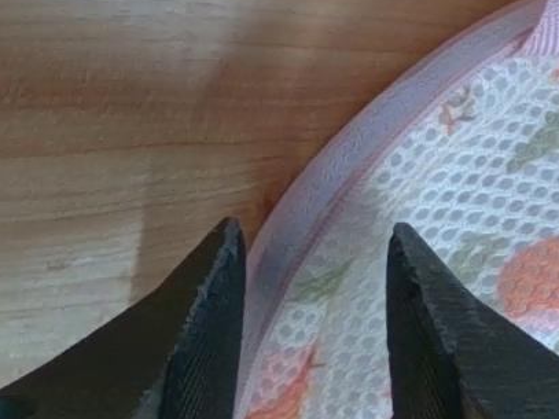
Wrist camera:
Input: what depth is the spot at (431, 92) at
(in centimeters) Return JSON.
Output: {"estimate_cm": 14.6}
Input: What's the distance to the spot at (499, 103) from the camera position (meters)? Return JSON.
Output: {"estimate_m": 0.151}
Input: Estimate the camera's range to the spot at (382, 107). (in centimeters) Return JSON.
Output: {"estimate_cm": 14.8}
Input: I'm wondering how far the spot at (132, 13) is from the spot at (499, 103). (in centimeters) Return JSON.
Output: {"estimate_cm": 6.3}
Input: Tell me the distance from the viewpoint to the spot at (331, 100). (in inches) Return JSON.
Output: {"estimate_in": 6.6}
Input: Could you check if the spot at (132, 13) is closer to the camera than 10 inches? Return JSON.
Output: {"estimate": true}
